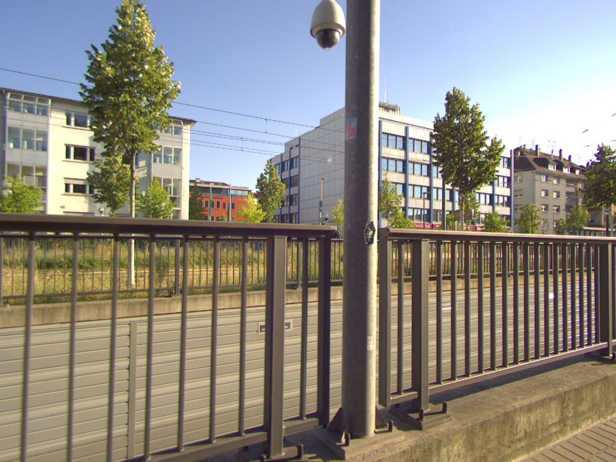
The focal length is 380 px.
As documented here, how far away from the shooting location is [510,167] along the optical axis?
228 feet

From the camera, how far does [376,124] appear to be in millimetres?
1766

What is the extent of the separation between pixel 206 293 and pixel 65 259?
38.5 ft

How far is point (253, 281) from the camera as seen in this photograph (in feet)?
24.4

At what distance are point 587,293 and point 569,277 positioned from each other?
1.11ft

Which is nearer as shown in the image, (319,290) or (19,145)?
(319,290)

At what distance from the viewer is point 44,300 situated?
5692 mm

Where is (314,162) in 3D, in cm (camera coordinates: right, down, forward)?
(102, -995, 5746)

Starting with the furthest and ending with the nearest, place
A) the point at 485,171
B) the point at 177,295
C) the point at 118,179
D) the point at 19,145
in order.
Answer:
the point at 19,145 > the point at 118,179 > the point at 485,171 > the point at 177,295

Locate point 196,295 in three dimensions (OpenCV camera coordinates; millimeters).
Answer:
(-1954, 1091, 6573)

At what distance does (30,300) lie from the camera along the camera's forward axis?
574 cm

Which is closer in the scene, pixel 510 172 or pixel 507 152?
pixel 507 152

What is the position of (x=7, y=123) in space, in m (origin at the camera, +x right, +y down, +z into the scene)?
(-25.05, -8.66, 31.17)

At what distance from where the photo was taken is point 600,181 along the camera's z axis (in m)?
17.9

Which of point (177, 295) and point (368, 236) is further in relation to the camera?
point (177, 295)

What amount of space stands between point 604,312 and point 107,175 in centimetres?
2186

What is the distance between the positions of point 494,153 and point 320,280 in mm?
7817

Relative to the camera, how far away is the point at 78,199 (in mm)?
34862

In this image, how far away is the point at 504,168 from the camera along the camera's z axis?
68633mm

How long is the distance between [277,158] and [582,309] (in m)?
73.9

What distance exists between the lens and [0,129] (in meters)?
32.0

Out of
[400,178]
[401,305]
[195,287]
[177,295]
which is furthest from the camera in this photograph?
[400,178]

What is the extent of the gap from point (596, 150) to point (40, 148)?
129ft
